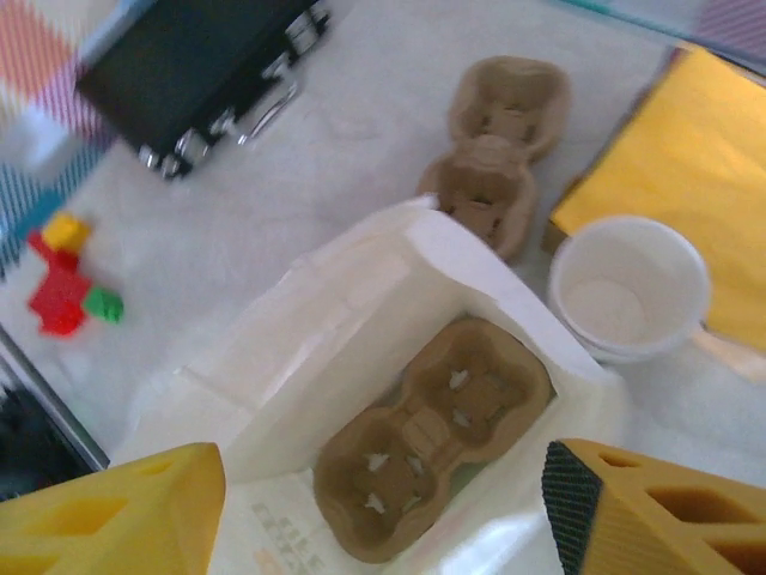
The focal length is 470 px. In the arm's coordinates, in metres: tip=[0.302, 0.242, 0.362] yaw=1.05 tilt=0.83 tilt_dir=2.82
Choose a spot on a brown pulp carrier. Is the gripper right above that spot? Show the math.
Brown pulp carrier: pixel (437, 437)
Where the gripper would land: (465, 462)
Offset right in the picture ~ -0.021 m
Offset up in the picture ~ 0.019 m
Picture right, in the arm's axes = (cos(yaw), sin(yaw)) = (cos(1.05), sin(1.05)) = (0.498, 0.867)
Picture up, in the arm's axes = (-sin(yaw), cos(yaw)) = (-0.867, 0.498)
Move = offset right * picture right + offset up * picture up = -0.021 * (0.498, 0.867) + 0.019 * (-0.867, 0.498) = (-0.027, -0.009) m
New position = tip + move = (0.302, 0.242) + (-0.027, -0.009) = (0.275, 0.233) m
Length of the move = sqrt((-0.027)**2 + (-0.009)**2) = 0.028 m
Lined up (within 0.02 m)? 0.028 >= 0.02, so no
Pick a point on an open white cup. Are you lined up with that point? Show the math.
Open white cup: pixel (628, 286)
Where the gripper would land: (465, 462)
Offset right in the picture ~ 0.135 m
Offset up in the picture ~ 0.125 m
Picture right, in the arm's axes = (cos(yaw), sin(yaw)) = (cos(1.05), sin(1.05)) = (0.498, 0.867)
Picture up, in the arm's axes = (-sin(yaw), cos(yaw)) = (-0.867, 0.498)
Move = offset right * picture right + offset up * picture up = 0.135 * (0.498, 0.867) + 0.125 * (-0.867, 0.498) = (-0.041, 0.179) m
New position = tip + move = (0.302, 0.242) + (-0.041, 0.179) = (0.261, 0.421) m
Length of the move = sqrt((-0.041)**2 + 0.179**2) = 0.184 m
Lined up (within 0.02 m)? 0.184 >= 0.02, so no
